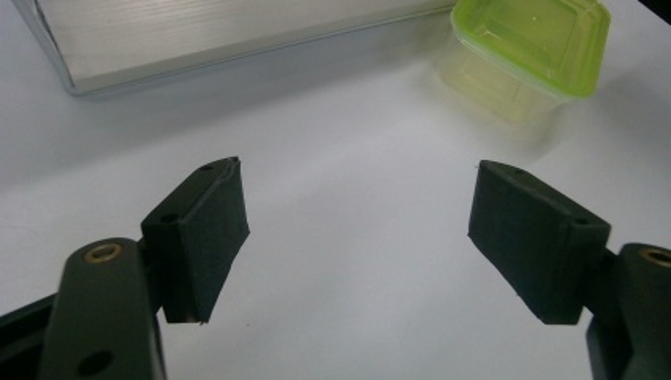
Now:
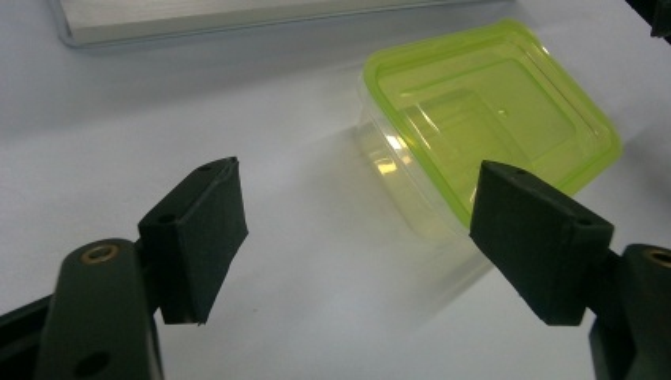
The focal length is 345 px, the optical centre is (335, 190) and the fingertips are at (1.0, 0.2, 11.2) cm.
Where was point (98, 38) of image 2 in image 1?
[98, 85]
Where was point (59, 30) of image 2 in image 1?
[63, 82]
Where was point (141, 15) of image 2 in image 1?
[137, 60]
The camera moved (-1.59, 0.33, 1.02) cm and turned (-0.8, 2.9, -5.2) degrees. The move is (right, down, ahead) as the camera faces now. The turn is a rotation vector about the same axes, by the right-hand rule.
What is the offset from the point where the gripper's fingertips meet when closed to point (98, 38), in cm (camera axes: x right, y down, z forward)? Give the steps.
Match in image 1: (98, 85)
Lens distortion: small
With the camera's turn undone = (98, 85) rotated by (0.8, -2.9, 5.2) degrees = (81, 53)
Disparity in x = 81 − 98 = -17 px
Pixels from centre = 81 − 335 = -254 px
Depth = (focal length × move right − pixels from centre × move ahead) / disparity = (345 × (-1.59) − (-254) × 1.02) / (-17) = (-548.55 − (-259.08)) / (-17) = -289.47 / (-17) = 17.0 cm
Right of the camera ≈ -11.8 cm
Down from the camera ≈ -7.6 cm
Offset = (right, down, depth) − fingertips = (-11.8, -7.6, 17.0) − (1.0, 0.2, 11.2) = (-12.8, -7.8, 5.8) cm
Between the fingers? no
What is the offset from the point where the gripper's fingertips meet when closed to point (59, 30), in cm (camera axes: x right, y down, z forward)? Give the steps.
Match in image 1: (63, 82)
Lens distortion: small
With the camera's turn undone = (63, 82) rotated by (0.8, -2.9, 5.2) degrees = (44, 46)
Disparity in y = 46 − 30 = 16 px
Pixels from centre = 46 − 190 = -144 px
Depth = (focal length × move down − pixels from centre × move ahead) / disparity = (345 × 0.33 − (-144) × 1.02) / 16 = (113.85 − (-146.88)) / 16 = 260.73 / 16 = 16.3 cm
Right of the camera ≈ -13.2 cm
Down from the camera ≈ -7.6 cm
Offset = (right, down, depth) − fingertips = (-13.2, -7.6, 16.3) − (1.0, 0.2, 11.2) = (-14.2, -7.8, 5.1) cm
Between the fingers? no
